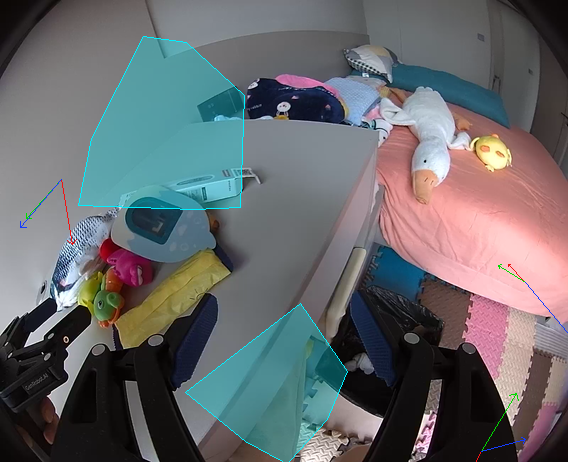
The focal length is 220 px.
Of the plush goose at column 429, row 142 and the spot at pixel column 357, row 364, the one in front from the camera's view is the plush goose at column 429, row 142.
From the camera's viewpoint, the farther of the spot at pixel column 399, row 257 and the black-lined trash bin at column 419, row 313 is the spot at pixel column 399, row 257.
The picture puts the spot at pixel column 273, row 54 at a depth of 65 cm.
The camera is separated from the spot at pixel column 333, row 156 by 27 cm.
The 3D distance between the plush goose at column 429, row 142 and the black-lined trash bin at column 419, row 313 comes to 59 cm.
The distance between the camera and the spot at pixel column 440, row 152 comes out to 54 cm.
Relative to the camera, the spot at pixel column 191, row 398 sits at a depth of 13 cm.
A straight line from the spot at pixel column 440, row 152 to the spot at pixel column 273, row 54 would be 73 cm long.
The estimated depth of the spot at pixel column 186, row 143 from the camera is 41 cm.
